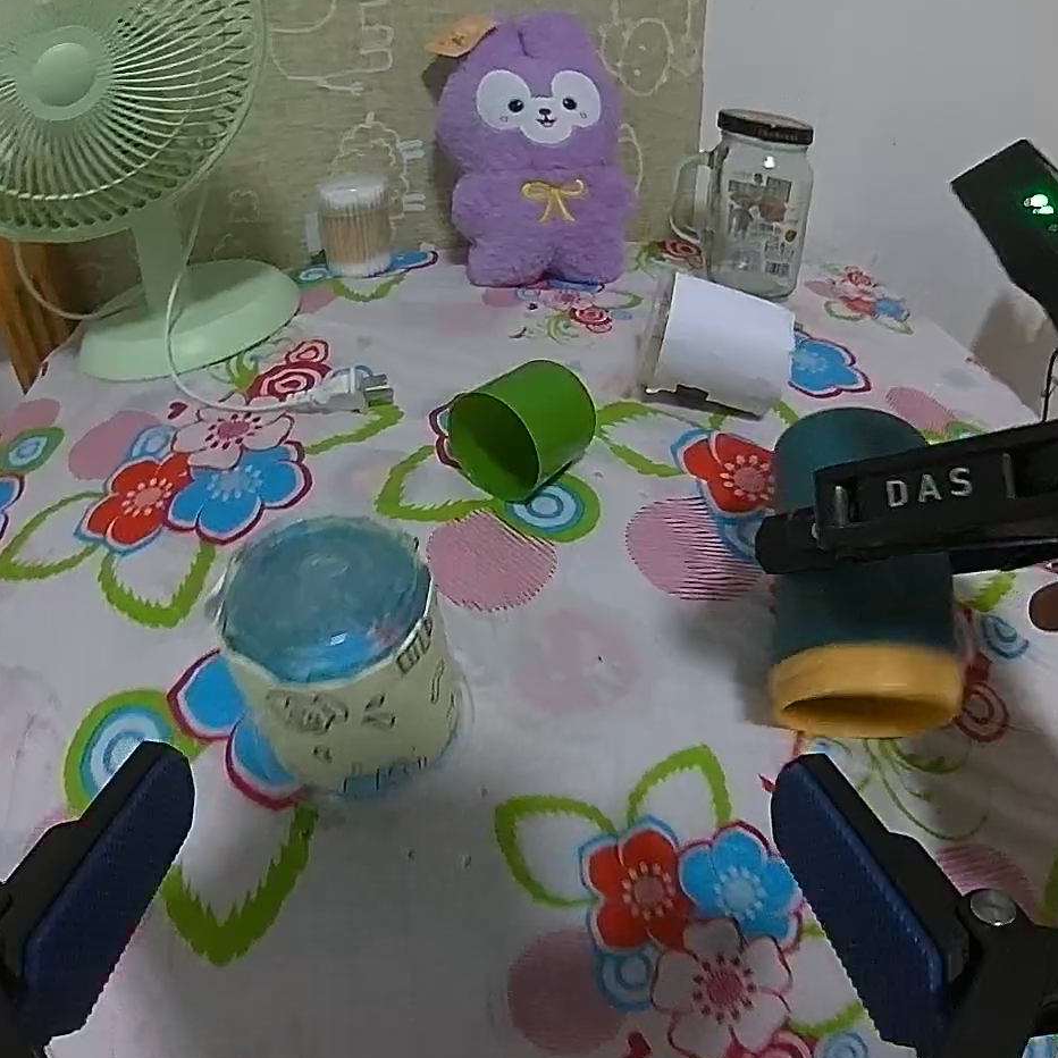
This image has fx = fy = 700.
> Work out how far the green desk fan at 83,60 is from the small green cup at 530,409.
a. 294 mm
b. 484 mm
a
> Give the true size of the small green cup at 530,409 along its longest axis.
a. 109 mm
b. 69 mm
b
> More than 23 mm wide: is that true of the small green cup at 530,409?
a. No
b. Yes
b
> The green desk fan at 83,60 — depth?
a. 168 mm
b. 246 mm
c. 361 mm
b
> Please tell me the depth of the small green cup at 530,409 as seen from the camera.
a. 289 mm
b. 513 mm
a
